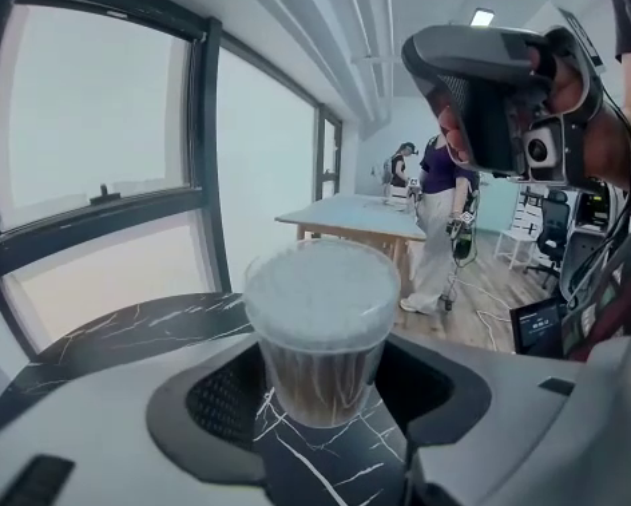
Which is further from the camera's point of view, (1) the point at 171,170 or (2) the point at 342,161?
(2) the point at 342,161

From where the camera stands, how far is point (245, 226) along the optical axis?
1.34 metres

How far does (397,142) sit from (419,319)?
334.5cm

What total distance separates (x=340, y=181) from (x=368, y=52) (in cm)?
205.4

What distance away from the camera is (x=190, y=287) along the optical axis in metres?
0.98

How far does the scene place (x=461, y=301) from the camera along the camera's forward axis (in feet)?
5.05

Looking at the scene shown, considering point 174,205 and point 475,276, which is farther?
point 475,276

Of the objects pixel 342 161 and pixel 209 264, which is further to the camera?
pixel 342 161

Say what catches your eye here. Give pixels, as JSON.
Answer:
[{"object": "little clear cotton swab container", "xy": [322, 324]}]

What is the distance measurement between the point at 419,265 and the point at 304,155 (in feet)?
5.06

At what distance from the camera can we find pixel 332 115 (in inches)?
92.91

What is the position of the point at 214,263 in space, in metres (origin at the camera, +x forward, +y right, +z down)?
(1.010, -0.533, 0.059)

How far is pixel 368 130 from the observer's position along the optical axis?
344.6cm

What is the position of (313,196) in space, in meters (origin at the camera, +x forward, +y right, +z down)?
(2.399, -0.025, -0.693)

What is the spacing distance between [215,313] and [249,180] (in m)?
1.08

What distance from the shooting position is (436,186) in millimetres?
1160

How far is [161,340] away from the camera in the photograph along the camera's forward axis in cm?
33.4

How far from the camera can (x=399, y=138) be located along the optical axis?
10.877ft
